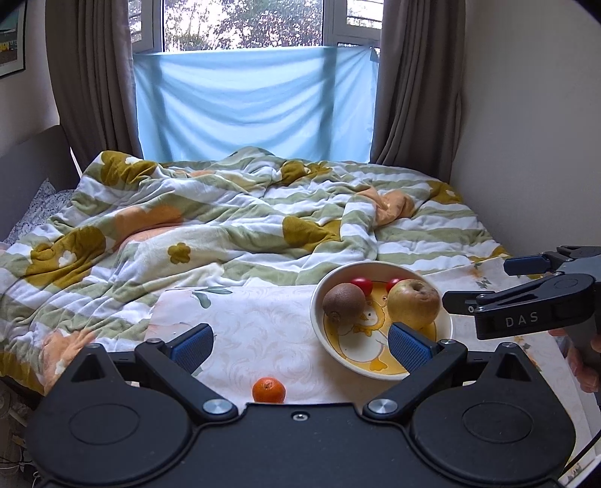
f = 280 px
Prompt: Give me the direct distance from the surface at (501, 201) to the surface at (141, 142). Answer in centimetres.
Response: A string stretched from the surface at (501, 201) to the surface at (141, 142) would measure 180 cm.

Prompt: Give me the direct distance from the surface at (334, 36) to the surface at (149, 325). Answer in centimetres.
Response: A string stretched from the surface at (334, 36) to the surface at (149, 325) would measure 149 cm.

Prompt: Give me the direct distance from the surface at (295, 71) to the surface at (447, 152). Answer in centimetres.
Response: A string stretched from the surface at (295, 71) to the surface at (447, 152) would measure 89 cm.

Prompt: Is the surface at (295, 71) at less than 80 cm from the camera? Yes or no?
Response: No.

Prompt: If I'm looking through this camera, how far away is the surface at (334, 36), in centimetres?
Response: As far as I can tell, the surface at (334, 36) is 108 cm from the camera.

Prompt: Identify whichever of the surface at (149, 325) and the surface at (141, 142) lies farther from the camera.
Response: Between the surface at (149, 325) and the surface at (141, 142), the one lying at greater depth is the surface at (141, 142).

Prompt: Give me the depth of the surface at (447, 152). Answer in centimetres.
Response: The surface at (447, 152) is at a depth of 125 cm.

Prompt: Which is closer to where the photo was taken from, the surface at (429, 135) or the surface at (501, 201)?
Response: Comparing the surface at (429, 135) and the surface at (501, 201), the smaller distance from the camera belongs to the surface at (501, 201).

